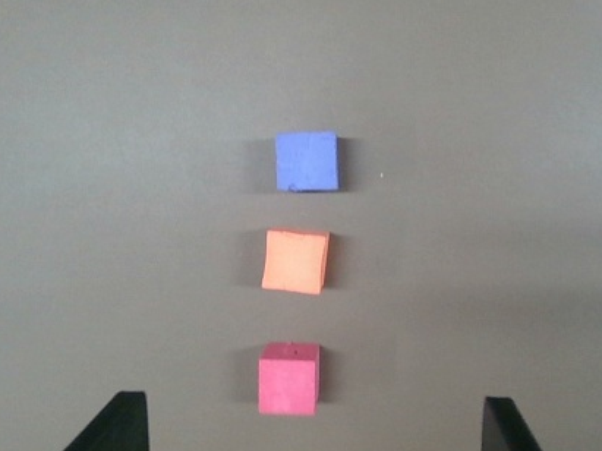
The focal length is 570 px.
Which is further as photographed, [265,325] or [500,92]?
[265,325]

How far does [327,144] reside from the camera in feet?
1.90

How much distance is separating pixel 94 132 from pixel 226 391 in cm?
33.3

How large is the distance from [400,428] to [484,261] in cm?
21.8

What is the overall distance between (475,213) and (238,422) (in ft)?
1.20

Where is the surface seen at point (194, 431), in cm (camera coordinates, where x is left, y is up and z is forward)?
(12.4, -24.1, 68.2)

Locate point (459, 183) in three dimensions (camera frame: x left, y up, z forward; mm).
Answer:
(-179, 47, 627)

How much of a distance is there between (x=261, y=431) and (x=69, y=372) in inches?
9.24

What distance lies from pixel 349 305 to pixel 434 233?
0.417ft

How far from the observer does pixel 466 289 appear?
63.6cm

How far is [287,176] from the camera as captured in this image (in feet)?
1.92

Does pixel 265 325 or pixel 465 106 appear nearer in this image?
pixel 465 106

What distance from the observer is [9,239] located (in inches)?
26.90

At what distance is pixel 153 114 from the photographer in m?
0.65

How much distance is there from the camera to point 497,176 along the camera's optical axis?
2.039ft

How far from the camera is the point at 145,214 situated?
26.18 inches

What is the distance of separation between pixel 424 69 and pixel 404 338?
30.6 centimetres

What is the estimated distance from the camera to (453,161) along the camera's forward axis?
625 millimetres

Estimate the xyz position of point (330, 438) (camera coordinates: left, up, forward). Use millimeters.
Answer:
(-35, -249, 667)

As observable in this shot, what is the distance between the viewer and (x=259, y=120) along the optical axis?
2.109 feet

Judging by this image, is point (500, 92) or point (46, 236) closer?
point (500, 92)
